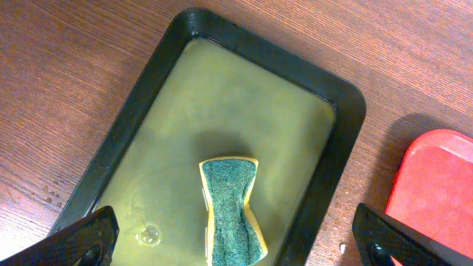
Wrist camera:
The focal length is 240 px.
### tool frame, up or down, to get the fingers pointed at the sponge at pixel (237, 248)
down

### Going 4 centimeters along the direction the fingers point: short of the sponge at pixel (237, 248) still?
yes

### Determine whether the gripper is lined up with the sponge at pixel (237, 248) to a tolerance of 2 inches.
no

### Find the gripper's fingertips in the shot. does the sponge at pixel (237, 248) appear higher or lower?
lower

